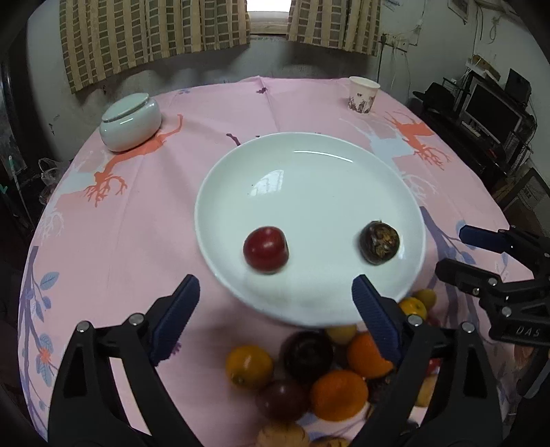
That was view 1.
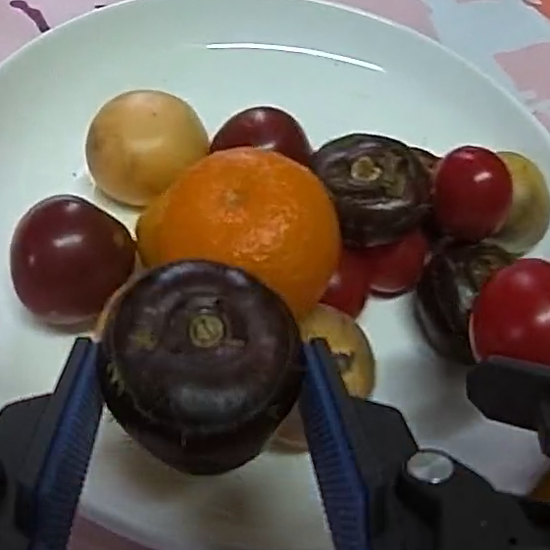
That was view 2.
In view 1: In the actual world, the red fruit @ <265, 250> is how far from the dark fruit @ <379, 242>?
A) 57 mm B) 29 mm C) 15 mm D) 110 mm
D) 110 mm
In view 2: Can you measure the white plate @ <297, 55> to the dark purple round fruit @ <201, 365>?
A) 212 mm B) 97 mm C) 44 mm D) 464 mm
A) 212 mm
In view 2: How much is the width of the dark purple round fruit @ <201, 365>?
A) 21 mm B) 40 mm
B) 40 mm
